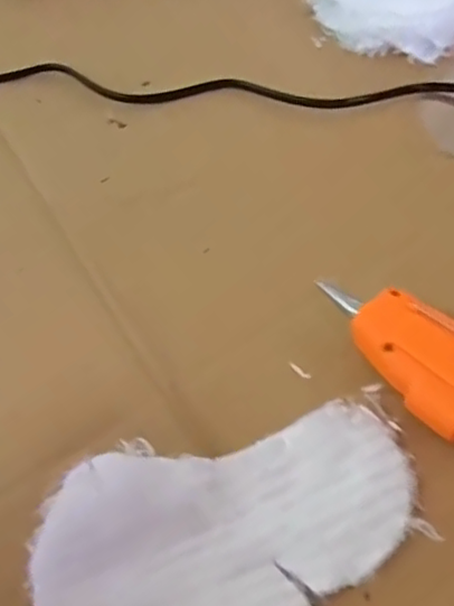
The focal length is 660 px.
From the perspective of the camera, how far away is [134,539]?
0.247 m

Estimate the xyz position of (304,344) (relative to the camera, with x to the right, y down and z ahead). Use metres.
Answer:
(0.034, 0.018, 0.291)

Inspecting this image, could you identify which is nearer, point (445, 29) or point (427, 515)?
point (427, 515)

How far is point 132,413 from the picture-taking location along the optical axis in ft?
0.936

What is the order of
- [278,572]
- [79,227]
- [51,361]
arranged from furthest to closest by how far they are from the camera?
[79,227]
[51,361]
[278,572]

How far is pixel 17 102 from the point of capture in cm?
39.2

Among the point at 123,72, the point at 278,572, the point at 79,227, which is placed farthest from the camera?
the point at 123,72

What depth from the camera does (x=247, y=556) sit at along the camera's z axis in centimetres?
24.4

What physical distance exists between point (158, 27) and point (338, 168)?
0.512 ft

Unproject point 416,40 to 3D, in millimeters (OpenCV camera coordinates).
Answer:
(107, -148, 365)

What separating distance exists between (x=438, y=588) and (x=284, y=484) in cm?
6.5

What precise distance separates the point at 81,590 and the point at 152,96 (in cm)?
26.2

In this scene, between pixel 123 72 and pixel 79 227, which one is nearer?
pixel 79 227

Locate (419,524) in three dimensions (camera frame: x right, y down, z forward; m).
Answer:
(0.070, 0.081, 0.242)

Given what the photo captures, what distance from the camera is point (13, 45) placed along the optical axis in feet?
1.366

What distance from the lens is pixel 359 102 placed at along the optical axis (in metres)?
0.361

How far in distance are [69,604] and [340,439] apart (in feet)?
0.375

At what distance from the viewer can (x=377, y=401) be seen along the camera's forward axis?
27.2 cm

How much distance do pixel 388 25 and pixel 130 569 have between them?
309 mm

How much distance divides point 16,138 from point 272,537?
262mm

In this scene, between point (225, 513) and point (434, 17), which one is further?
point (434, 17)

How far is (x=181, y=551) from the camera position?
24.4cm

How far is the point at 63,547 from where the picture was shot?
0.813ft
